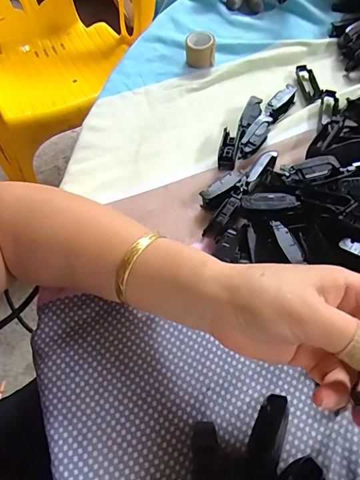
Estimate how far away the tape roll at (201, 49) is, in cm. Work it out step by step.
Opposite edges: (200, 31), (200, 68)
Physical size ≈ 4.3 cm
Size in pixels = 68 − 31 = 37 px
Focal length ≈ 380 px
Depth = focal length × physical size / size in pixels = 380 × 4.3 / 37 = 44.2 cm
